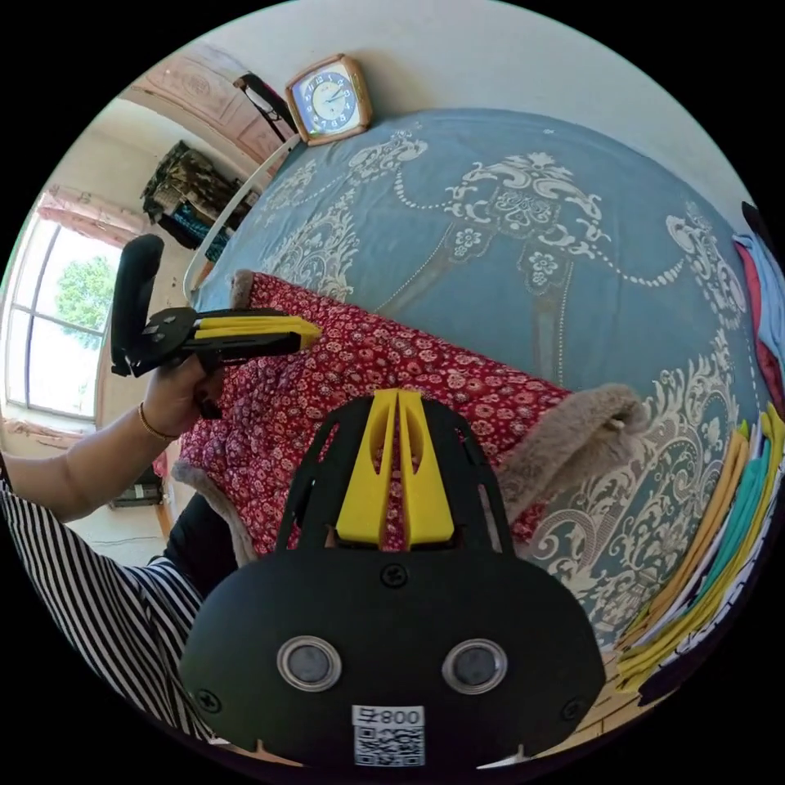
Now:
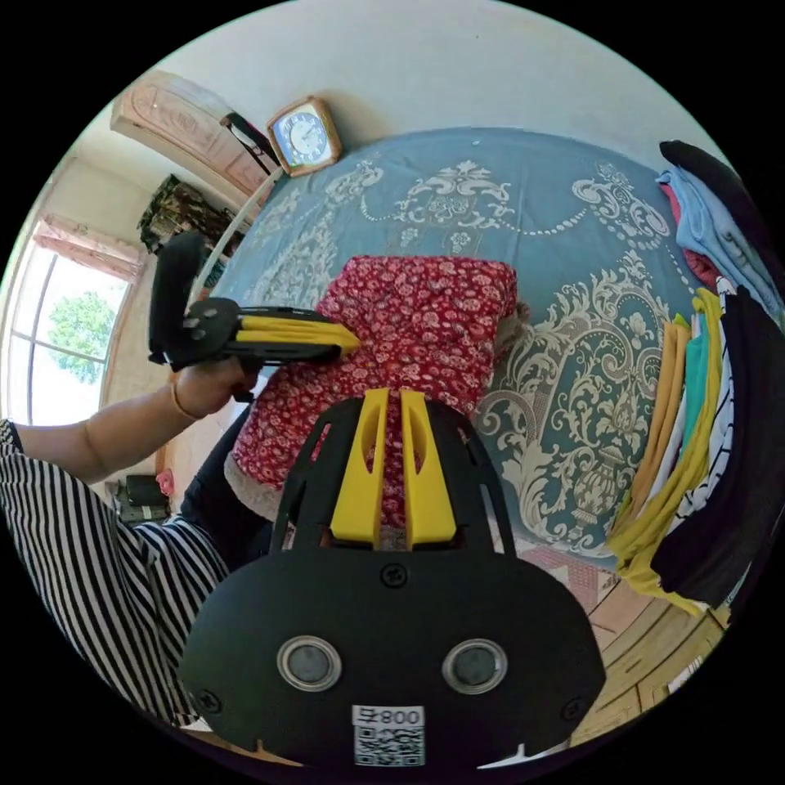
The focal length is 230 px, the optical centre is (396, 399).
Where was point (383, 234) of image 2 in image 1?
[428, 230]
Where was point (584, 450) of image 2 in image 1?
[627, 573]
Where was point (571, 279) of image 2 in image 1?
[668, 360]
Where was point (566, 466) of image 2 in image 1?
[606, 589]
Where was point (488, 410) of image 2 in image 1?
[549, 531]
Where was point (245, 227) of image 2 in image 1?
[253, 198]
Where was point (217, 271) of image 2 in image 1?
[219, 244]
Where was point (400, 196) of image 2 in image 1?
[452, 181]
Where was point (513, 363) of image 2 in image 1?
[591, 476]
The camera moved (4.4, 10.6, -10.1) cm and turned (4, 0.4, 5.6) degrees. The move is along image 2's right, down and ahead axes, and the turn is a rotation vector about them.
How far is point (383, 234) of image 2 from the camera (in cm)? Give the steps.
Same point in image 1: (428, 230)
Lens distortion: too large to triangulate
Estimated depth ≈ 38.1 cm
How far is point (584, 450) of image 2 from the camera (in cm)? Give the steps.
Same point in image 1: (627, 573)
Lens distortion: too large to triangulate
Estimated depth ≈ 20.4 cm
